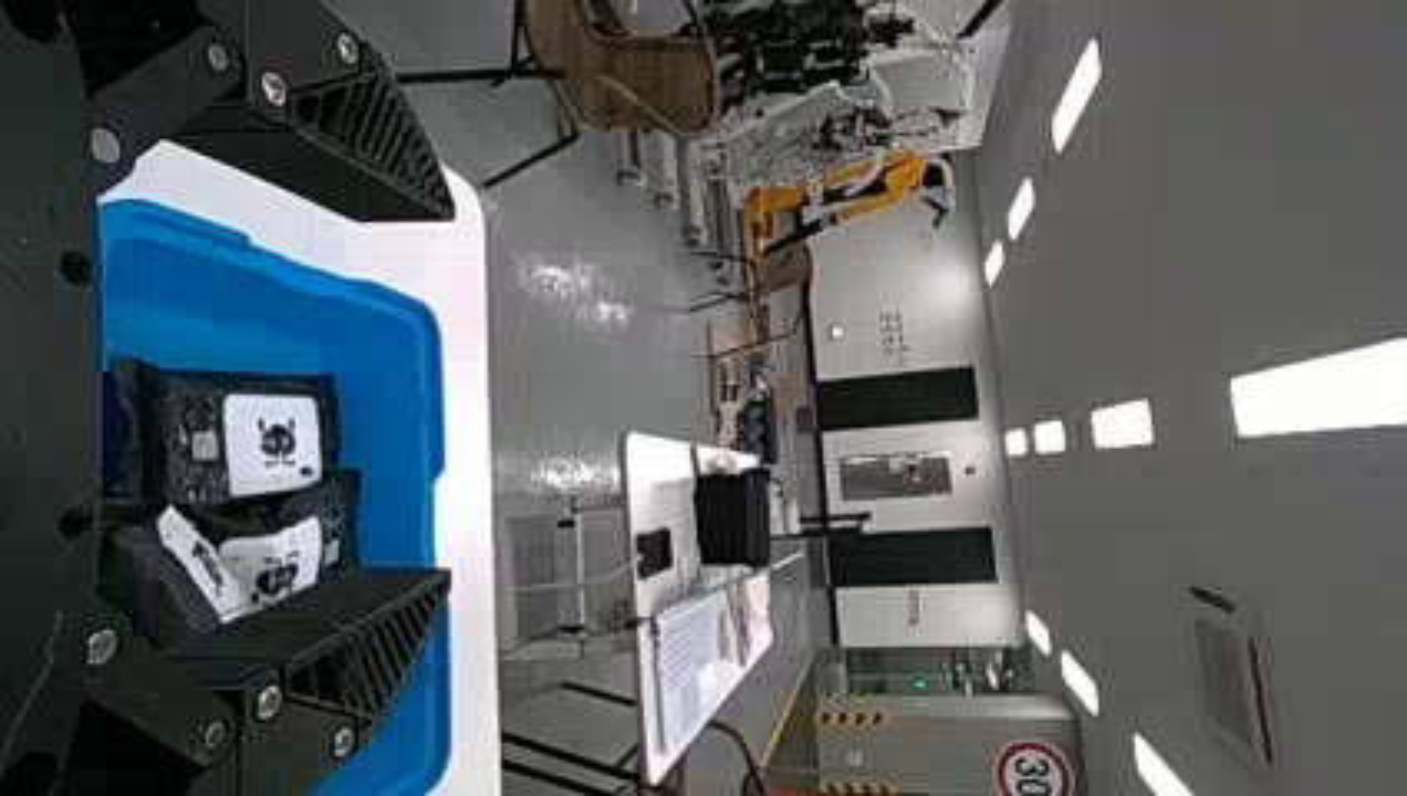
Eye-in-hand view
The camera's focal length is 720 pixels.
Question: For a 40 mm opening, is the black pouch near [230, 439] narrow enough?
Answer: no

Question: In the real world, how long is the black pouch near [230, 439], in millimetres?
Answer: 119

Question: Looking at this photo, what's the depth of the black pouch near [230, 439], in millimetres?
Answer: 390

